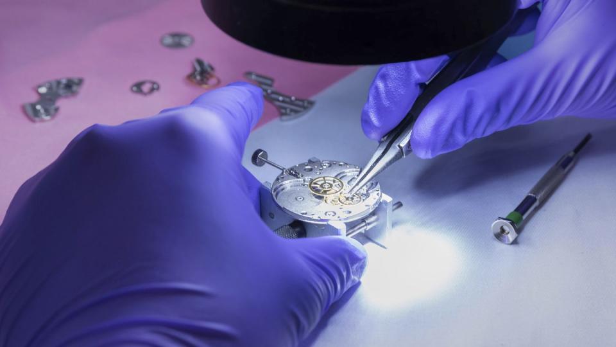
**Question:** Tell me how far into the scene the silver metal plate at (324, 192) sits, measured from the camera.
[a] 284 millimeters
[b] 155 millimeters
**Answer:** a

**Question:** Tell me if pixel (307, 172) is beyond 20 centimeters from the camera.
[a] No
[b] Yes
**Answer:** b

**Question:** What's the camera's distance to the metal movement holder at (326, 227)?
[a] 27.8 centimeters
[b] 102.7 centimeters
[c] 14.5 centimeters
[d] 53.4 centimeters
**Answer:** a

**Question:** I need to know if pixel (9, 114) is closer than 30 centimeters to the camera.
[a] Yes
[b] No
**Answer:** b

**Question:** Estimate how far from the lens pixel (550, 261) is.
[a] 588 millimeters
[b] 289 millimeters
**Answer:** b

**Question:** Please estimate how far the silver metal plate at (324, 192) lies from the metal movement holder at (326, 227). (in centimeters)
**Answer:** 1.1 centimeters.

